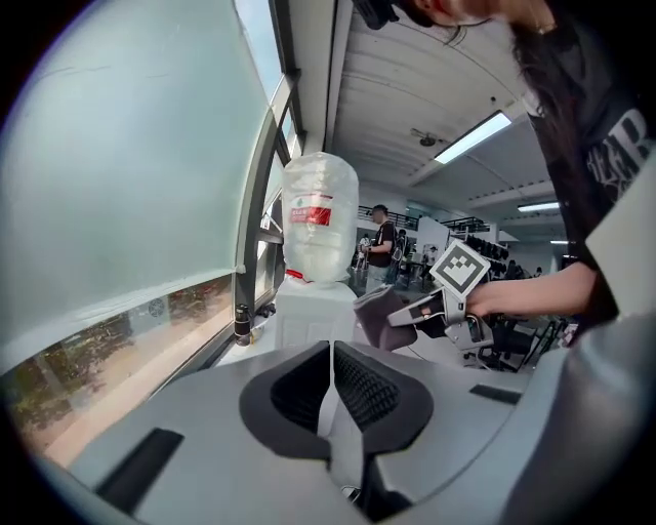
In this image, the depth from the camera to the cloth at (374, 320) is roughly 28 cm.
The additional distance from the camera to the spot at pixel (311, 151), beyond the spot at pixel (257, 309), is 57 cm.
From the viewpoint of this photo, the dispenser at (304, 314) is 49 cm away.
